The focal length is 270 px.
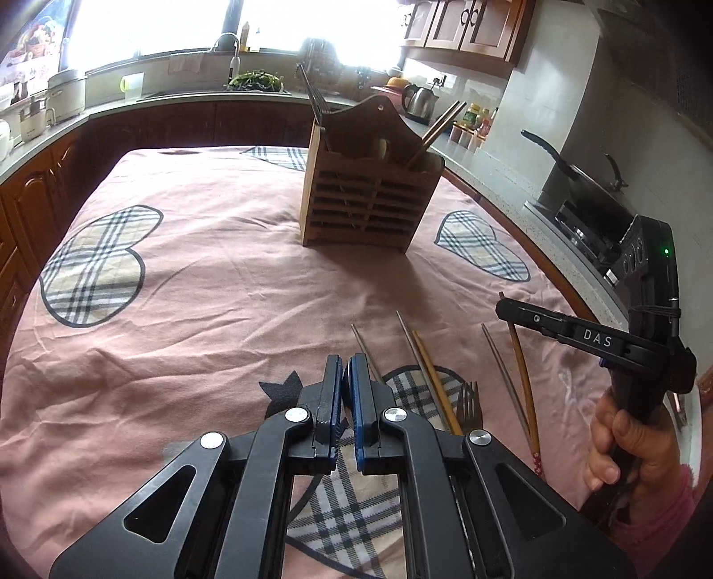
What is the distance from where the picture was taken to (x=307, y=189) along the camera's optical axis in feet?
0.964

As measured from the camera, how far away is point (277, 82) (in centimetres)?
115.2

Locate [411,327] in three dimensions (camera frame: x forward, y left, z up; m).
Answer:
(0.265, -0.067, -0.034)

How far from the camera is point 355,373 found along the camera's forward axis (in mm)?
105

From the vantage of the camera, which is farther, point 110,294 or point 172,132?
point 172,132

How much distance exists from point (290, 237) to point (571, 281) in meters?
0.527

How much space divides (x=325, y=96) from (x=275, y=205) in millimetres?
1390

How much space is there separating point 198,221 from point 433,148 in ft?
2.470

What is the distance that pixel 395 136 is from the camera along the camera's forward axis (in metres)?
0.299

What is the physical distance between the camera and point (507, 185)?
2.313 feet

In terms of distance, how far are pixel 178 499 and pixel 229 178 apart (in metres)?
0.459

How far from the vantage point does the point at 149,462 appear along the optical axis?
0.122 metres

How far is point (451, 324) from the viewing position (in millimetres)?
280

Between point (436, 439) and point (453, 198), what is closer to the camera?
point (436, 439)

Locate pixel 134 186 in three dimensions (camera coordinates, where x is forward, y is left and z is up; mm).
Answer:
(337, 349, 177)

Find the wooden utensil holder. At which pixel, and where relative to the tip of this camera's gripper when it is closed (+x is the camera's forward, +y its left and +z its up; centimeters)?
[369,200], offset (16.7, -3.0, 13.8)

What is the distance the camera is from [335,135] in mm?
281

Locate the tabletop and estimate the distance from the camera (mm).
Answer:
[214,311], 221 mm
